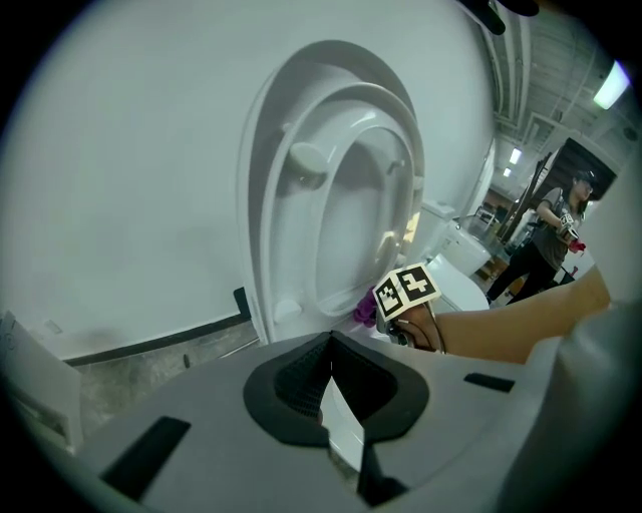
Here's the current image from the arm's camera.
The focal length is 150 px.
Q1. Distance from camera to the spot at pixel (322,166): does it exceed 6 cm? Yes or no?
A1. Yes.

Q2. how far away is the spot at pixel (252,339) from the camera in this shot
A2. I'd estimate 71.0 cm.

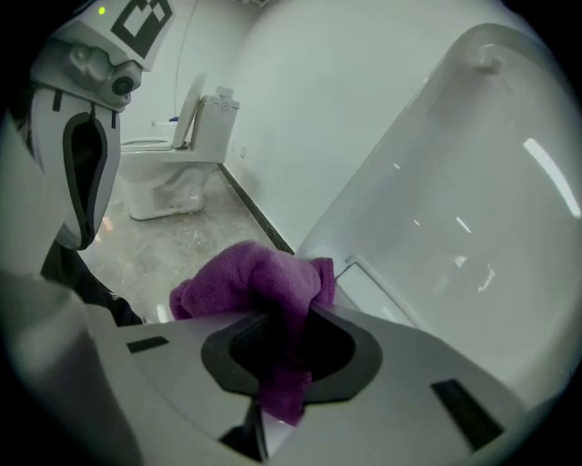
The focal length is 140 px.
Q3. Distance from camera to the cloth at (265,287): does it exceed 4 cm? Yes or no?
A3. Yes.

Q4. how far away is the spot at pixel (293,134) from the camera in this shot
A4. I'd estimate 64.6 cm.

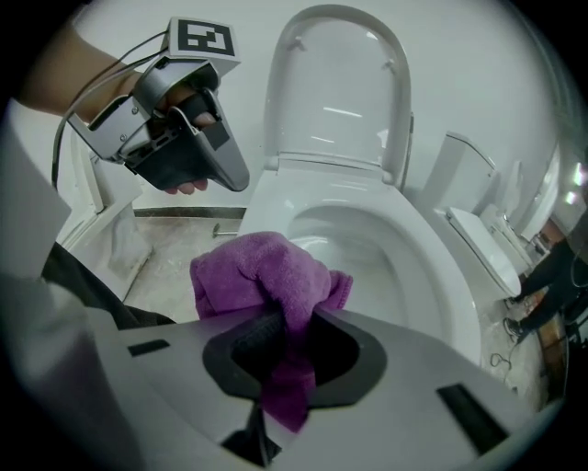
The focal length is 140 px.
Q5. Distance from camera to the cloth at (265,272): does it exceed 20 cm? Yes or no?
A5. No.

Q6. how far away is the spot at pixel (367,211) from the camera in this shot
A6. I'd estimate 28.4 cm.

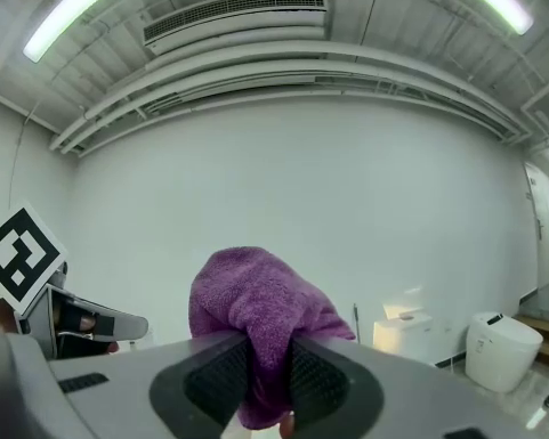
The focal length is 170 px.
Q7. Distance from camera to the spot at pixel (409,195): does it exceed 100 cm? Yes or no?
A7. Yes.

Q8. how far away is the purple cloth at (259,306) from the camera in this shot
A8. I'd estimate 9.2 cm.

